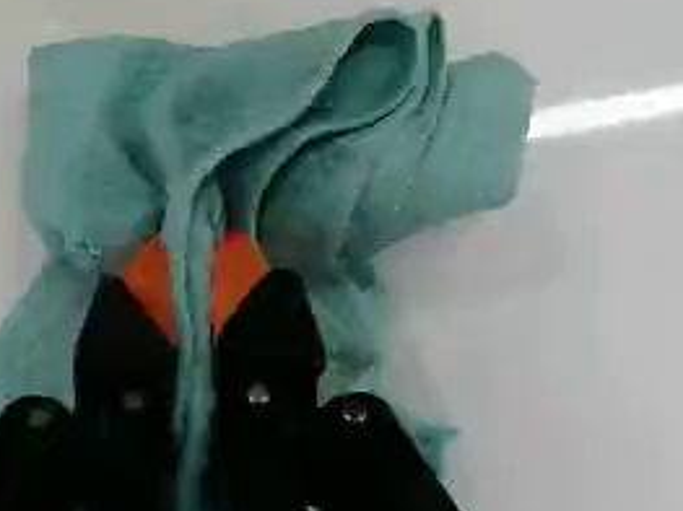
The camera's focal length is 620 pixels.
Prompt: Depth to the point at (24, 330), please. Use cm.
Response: Maybe 17.2 cm.

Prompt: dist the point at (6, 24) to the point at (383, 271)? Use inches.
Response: Straight line: 7.2 in.

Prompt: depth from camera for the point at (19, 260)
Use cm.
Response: It's 20.3 cm away.

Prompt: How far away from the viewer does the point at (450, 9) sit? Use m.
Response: Approximately 0.274 m.

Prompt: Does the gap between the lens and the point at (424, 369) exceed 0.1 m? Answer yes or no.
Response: yes

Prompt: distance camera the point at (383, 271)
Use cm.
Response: Looks like 23.2 cm.

